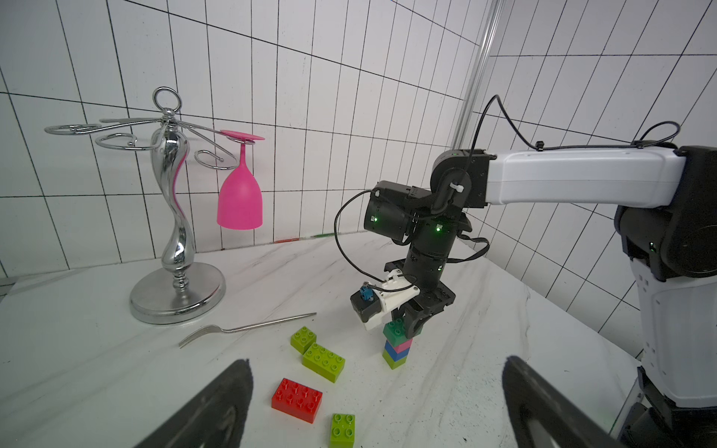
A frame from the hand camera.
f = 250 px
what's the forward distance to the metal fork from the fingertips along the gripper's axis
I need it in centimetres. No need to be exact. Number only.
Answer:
25
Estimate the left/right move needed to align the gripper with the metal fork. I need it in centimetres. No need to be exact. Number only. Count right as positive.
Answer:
-27
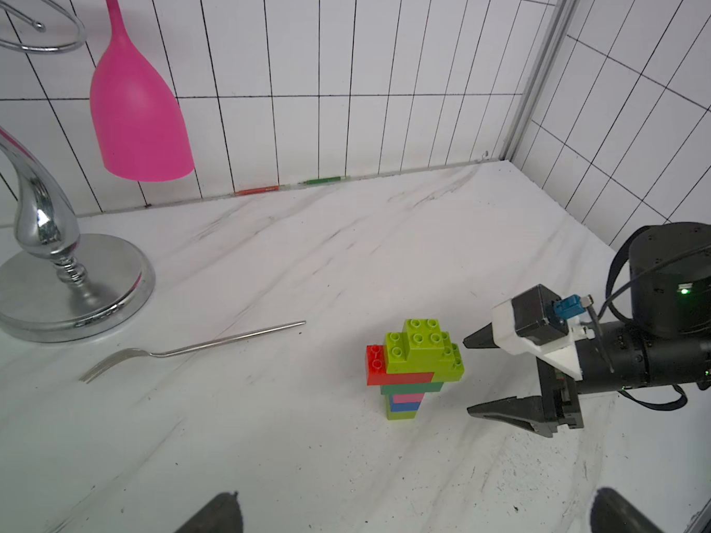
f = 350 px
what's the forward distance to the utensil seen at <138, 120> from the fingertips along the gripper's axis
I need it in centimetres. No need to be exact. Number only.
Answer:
32
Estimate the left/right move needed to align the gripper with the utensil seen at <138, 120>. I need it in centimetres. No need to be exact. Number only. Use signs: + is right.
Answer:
-26
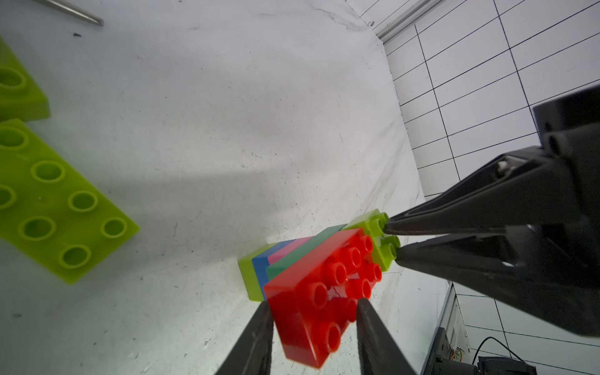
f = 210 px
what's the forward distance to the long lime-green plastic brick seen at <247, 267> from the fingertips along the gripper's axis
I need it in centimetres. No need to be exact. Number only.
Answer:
5
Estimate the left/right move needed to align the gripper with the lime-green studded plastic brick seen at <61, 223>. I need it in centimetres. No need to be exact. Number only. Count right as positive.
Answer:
-11
